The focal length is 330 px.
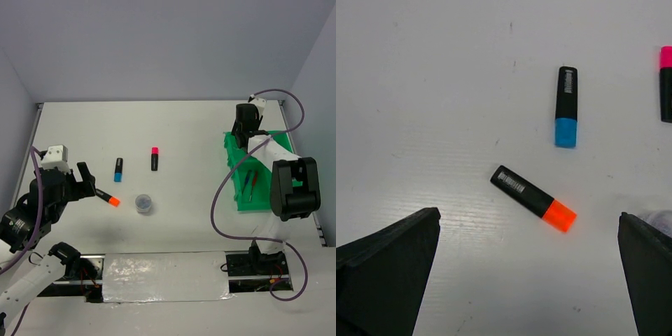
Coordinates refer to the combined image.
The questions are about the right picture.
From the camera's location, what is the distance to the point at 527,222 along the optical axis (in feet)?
1.230

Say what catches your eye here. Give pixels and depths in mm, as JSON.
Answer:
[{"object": "orange highlighter", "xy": [533, 197], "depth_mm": 367}]

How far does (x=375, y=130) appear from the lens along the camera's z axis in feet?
1.283

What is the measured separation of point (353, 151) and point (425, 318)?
198 millimetres

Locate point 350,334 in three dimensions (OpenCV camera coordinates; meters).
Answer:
(-0.038, 0.042, 0.085)

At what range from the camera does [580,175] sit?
39.2 centimetres

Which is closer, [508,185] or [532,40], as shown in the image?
[508,185]

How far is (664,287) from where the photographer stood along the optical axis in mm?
87

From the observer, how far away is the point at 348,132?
0.389m

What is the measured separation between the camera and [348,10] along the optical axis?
0.425m

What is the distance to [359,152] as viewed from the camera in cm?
38.4

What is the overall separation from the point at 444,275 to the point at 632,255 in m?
0.276

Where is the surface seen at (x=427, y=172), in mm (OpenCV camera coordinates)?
(-85, 6, 383)

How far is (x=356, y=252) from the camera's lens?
0.316 ft

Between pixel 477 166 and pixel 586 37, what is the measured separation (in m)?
0.228

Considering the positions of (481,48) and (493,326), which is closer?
(493,326)

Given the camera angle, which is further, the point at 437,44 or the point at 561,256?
the point at 437,44

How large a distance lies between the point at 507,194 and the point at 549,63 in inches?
7.05
